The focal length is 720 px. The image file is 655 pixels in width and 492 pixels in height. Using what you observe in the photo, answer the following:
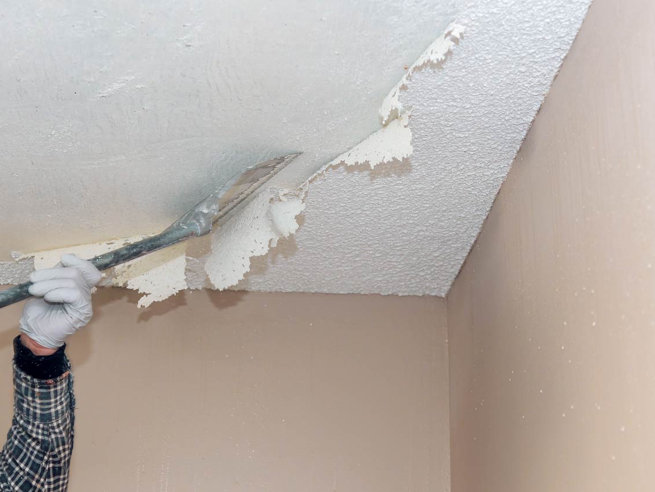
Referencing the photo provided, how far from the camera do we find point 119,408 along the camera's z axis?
2.08m

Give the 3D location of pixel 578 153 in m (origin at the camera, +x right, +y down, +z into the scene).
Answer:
(0.40, -0.15, 1.17)

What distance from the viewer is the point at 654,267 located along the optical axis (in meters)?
0.88

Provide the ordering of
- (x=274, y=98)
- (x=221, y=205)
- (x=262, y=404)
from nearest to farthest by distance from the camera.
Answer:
(x=274, y=98), (x=221, y=205), (x=262, y=404)

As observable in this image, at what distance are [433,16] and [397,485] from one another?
4.52ft

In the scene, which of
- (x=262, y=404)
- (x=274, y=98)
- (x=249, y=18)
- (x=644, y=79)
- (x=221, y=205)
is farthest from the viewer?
(x=262, y=404)

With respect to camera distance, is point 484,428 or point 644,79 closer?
point 644,79

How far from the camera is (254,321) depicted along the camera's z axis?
2209 millimetres

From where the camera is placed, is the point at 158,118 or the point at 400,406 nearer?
the point at 158,118

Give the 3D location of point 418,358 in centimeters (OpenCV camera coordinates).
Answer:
(28, 34, 221)

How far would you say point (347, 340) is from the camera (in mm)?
2214

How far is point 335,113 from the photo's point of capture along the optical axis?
144 cm

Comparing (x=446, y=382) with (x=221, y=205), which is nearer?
(x=221, y=205)

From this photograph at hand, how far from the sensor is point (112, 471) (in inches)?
79.6

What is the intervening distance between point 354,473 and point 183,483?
49cm

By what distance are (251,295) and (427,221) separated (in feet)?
2.21

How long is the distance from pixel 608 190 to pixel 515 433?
2.05 feet

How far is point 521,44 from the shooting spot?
1231 mm

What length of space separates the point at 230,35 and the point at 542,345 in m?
0.77

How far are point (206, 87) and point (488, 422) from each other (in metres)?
1.00

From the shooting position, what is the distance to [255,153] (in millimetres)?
1563

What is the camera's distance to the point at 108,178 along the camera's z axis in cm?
163

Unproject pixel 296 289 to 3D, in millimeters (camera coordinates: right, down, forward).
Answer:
(-97, 135, 2244)
